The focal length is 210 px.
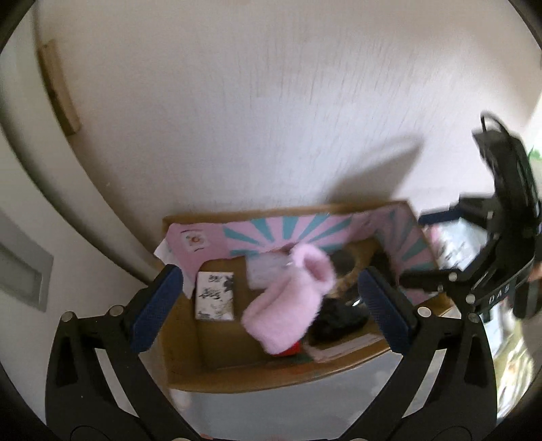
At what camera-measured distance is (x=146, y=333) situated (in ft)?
0.220

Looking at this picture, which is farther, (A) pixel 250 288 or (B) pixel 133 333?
(A) pixel 250 288

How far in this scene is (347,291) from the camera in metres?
0.258

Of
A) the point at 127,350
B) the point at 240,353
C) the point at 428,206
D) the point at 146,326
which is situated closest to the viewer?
the point at 127,350

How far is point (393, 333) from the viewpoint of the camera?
6.8cm

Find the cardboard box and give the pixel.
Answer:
(321, 368)

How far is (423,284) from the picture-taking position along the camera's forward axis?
0.399ft

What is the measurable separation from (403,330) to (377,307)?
0.074 ft

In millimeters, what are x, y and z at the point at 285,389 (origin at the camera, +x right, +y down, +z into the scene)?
(21, 221, 210)

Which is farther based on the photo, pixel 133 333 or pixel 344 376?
pixel 344 376

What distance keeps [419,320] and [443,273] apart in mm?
83

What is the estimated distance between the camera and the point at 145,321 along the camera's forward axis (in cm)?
6.8

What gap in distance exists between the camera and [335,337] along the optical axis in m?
0.220

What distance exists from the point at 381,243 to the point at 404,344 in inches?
10.41

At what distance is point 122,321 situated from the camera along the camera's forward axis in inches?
2.38

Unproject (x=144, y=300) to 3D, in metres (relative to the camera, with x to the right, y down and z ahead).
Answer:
(-0.054, 0.034, 0.074)

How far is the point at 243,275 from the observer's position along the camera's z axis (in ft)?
0.859

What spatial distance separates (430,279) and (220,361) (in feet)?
0.791
